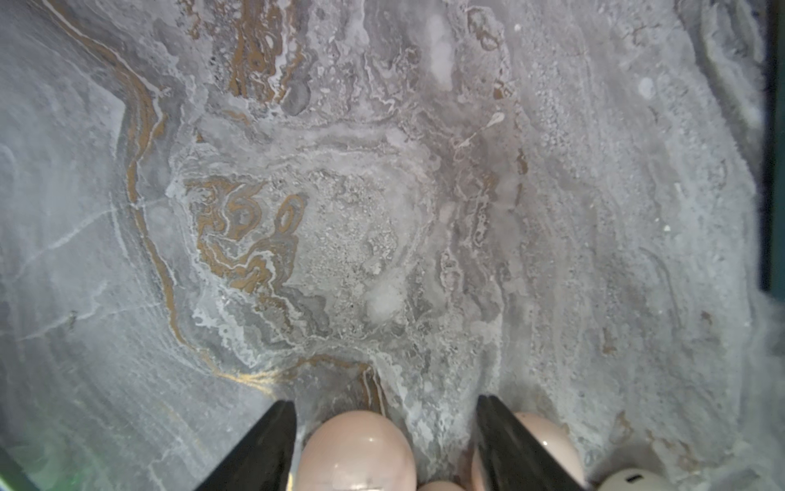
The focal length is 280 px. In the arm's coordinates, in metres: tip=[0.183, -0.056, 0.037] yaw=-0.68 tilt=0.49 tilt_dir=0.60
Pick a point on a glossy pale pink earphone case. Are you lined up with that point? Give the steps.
Glossy pale pink earphone case: pixel (357, 451)
Where the gripper would land: (376, 370)
Gap right in the image ≈ -0.009 m
Gap up in the image ≈ -0.024 m
Image right, in the arm's axes = (cos(yaw), sin(yaw)) = (cos(-0.68), sin(-0.68)) = (0.778, -0.629)
Image up, in the arm's axes = (-sin(yaw), cos(yaw)) = (0.629, 0.778)
Move = gap right * image right + gap up * image up = -0.009 * (0.778, -0.629) + (-0.024) * (0.629, 0.778) = (-0.022, -0.013) m
Target = tip + move = (0.183, -0.056) + (-0.022, -0.013) = (0.161, -0.069) m
Distance to move = sqrt((-0.022)^2 + (-0.013)^2) = 0.026 m
Lined up (within 0.02 m)? 0.026 >= 0.02, so no
